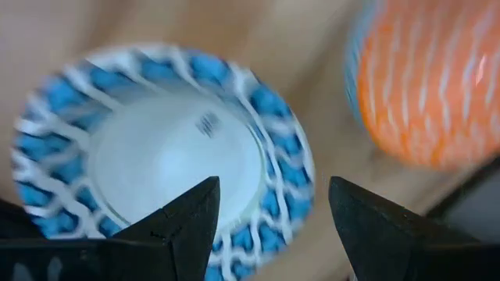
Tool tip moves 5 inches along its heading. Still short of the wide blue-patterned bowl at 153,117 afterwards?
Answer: no
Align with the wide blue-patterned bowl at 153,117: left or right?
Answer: left
